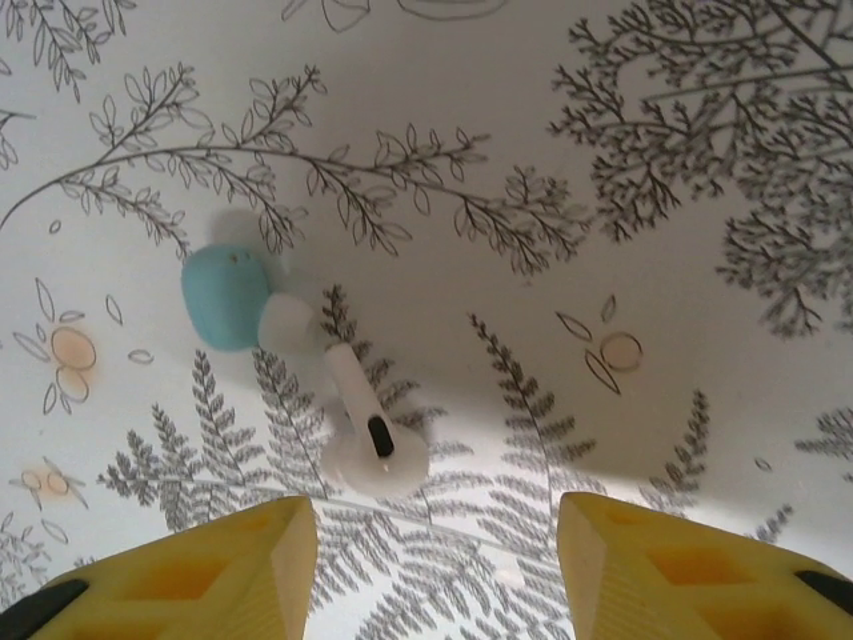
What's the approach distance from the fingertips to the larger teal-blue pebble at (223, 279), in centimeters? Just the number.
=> 2.2
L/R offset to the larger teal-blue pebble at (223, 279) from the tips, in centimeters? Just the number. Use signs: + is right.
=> -4.0
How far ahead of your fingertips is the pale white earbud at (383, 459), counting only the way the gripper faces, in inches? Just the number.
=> 0.3
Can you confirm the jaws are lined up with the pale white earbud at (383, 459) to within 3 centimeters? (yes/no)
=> Yes.
